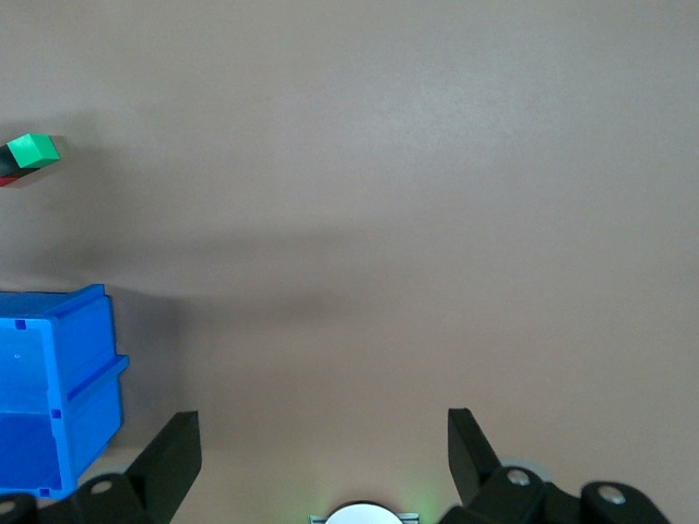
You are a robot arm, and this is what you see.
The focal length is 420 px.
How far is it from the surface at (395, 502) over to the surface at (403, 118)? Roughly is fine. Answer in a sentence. It comes to 609 mm.
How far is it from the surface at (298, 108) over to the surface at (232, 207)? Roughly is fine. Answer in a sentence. It comes to 165 mm.
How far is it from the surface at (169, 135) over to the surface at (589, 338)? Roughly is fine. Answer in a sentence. It comes to 667 mm.
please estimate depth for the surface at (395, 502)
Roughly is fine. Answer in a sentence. Its depth is about 701 mm.
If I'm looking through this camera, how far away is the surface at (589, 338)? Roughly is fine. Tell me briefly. 619 mm or so.
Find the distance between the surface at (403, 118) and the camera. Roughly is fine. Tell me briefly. Approximately 559 mm.
